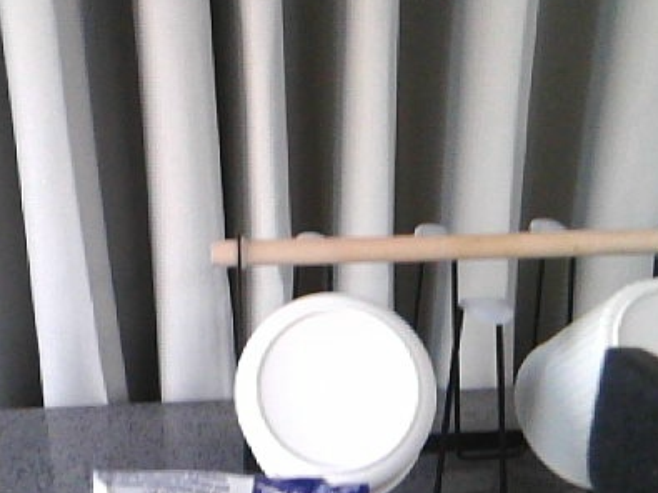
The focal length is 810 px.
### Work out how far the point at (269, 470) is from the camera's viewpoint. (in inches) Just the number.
13.5

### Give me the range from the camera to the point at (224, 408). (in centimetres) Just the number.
58.0

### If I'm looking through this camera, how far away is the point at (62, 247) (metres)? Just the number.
0.526

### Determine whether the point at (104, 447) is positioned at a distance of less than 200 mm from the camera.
No.

